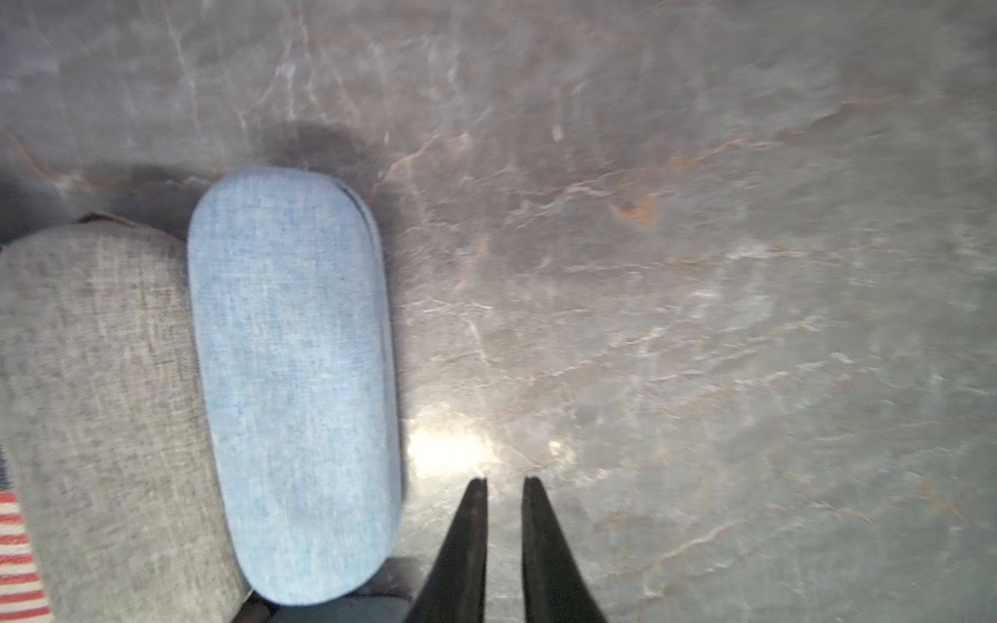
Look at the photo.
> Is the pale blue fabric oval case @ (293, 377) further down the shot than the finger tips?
no
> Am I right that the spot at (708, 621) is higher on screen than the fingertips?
no
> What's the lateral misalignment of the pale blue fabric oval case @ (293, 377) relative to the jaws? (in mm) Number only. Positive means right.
-73
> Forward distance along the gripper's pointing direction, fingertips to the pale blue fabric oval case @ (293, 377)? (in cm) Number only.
3.5
